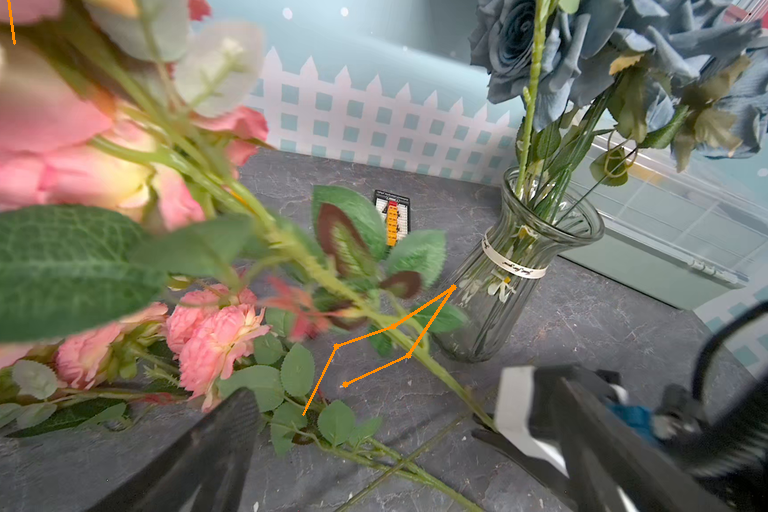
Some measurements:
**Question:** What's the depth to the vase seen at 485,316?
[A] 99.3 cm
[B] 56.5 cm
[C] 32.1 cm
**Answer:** [C]

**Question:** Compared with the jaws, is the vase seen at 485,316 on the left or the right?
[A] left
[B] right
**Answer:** [B]

